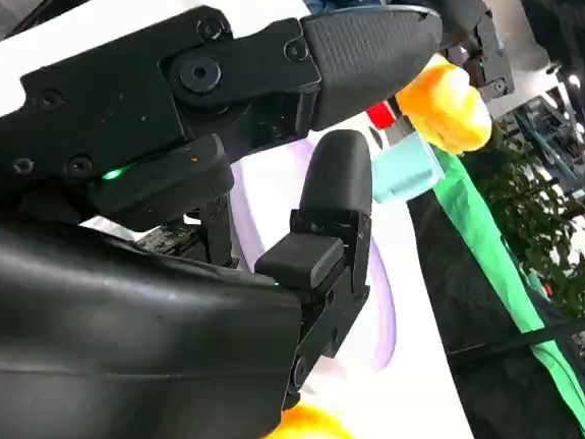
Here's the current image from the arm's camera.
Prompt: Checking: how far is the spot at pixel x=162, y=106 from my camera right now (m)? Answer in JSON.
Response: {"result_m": 0.069}

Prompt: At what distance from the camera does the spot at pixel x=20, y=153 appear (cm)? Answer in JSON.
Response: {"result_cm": 6.4}

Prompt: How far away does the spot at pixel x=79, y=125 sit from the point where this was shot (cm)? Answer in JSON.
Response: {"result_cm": 6.6}

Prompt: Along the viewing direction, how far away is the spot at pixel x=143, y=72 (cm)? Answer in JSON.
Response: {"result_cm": 7.0}

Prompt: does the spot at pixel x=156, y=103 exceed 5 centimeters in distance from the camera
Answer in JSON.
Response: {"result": true}

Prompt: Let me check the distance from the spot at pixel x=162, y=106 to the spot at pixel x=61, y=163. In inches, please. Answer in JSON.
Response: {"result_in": 0.7}

